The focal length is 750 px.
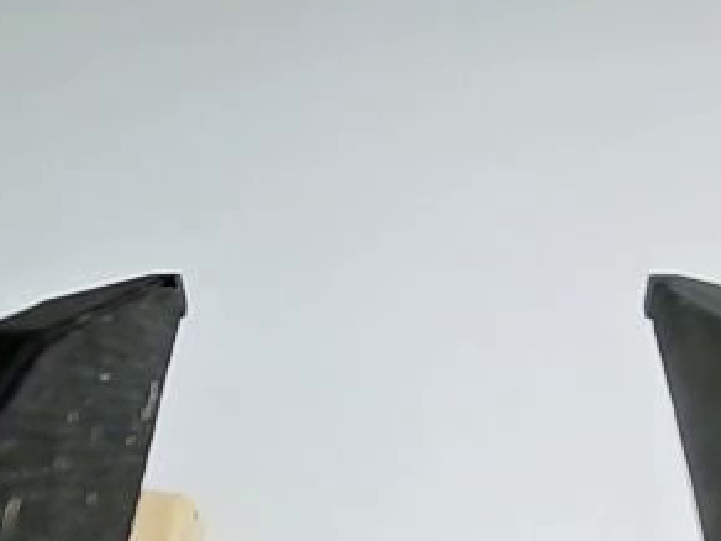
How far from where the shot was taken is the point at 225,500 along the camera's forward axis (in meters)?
0.189

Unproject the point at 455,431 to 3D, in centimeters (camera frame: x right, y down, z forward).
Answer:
(2.6, 4.4, 20.6)

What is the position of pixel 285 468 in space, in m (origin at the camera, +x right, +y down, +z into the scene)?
(-0.019, 0.050, 0.196)

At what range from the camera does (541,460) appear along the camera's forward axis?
197mm

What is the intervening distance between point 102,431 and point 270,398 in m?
0.133

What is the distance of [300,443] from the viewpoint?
0.202 m

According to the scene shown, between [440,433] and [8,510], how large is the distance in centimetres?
14.9

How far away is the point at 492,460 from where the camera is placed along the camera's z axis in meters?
0.198

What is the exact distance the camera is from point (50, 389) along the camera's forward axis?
7.3cm

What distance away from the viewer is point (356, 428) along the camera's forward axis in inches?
8.11

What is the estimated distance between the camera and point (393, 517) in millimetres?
184

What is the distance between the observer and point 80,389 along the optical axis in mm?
79

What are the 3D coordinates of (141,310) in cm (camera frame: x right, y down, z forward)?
(-2.6, 0.5, 9.3)

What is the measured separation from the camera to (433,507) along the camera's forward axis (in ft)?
0.611
